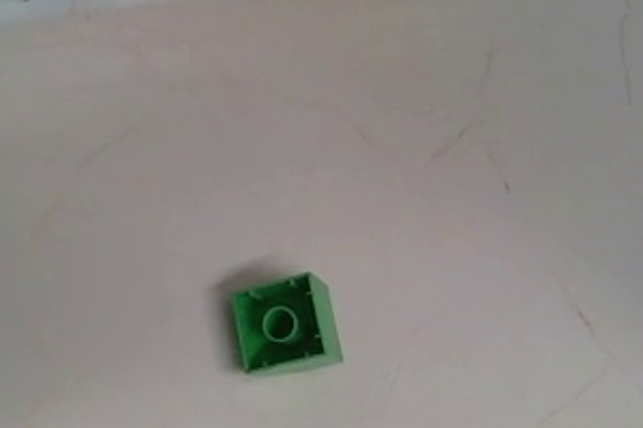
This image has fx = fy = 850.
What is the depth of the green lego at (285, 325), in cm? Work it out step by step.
True size: about 3.6 cm
Edge pixels: (238, 336), (333, 316)
Size in pixels = sqrt((333 - 238)^2 + (336 - 316)^2) = 97 px
Distance from the camera = focal length * true size / size in pixels = 850 * 3.6 / 97 = 31.5 cm
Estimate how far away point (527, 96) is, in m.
0.448
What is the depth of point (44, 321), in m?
0.293
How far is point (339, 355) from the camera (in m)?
0.321
